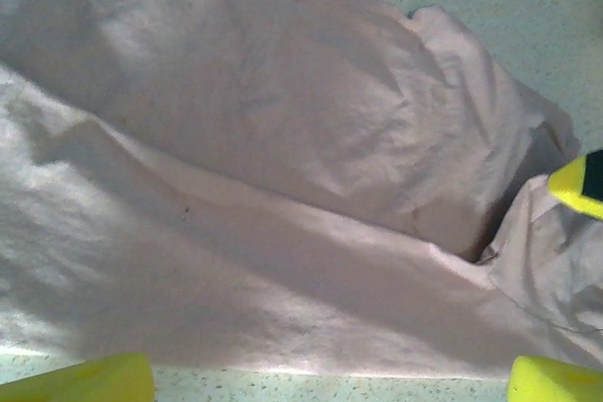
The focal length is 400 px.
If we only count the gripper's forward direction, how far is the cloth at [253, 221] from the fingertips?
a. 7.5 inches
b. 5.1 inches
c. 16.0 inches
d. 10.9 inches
a
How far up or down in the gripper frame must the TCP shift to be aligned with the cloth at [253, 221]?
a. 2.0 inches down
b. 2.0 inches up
a
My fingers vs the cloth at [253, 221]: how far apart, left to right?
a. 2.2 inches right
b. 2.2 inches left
b
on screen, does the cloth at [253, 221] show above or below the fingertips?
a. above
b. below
a
